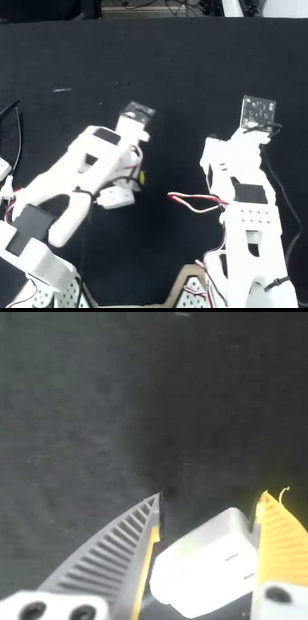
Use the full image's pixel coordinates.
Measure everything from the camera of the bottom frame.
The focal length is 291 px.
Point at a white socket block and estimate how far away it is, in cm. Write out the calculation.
Position in the image: (208, 572)
Edges: (185, 535), (227, 603)
Size in the image = √((227 − 185)² + (603 − 535)²) = 80 px
Actual size ≈ 3.3 cm
Depth = focal length × actual size ÷ size in the image = 291 × 3.3 ÷ 80 = 12.0 cm
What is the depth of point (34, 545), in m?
0.14
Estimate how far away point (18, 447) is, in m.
0.12
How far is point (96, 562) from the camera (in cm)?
8.7
